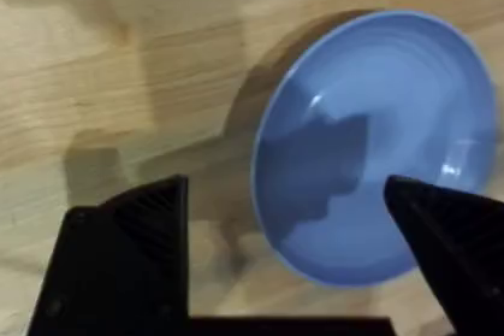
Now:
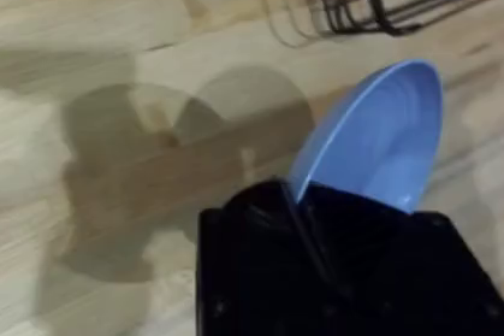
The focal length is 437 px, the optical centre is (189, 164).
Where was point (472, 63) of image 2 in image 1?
out of view
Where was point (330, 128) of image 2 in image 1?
moved
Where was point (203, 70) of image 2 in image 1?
out of view
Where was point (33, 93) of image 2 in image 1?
out of view
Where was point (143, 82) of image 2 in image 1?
out of view
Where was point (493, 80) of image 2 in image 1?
out of view
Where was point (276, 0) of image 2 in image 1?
out of view
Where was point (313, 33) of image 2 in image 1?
out of view
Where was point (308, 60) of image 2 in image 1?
out of view
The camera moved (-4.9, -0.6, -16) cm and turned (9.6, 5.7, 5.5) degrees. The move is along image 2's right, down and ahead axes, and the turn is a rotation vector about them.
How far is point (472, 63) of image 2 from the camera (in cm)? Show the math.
In image 1: out of view, so can't triangulate
Depth ≈ 53.5 cm
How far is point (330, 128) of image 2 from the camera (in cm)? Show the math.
In image 1: it moved, so can't triangulate
Depth ≈ 18.9 cm
